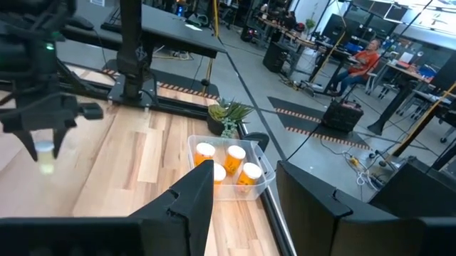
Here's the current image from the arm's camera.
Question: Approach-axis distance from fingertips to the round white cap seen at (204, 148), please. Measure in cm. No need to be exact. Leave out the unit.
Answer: 40

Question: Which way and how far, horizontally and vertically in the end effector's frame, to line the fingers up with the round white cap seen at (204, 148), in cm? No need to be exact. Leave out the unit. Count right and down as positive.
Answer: [-6, 18]

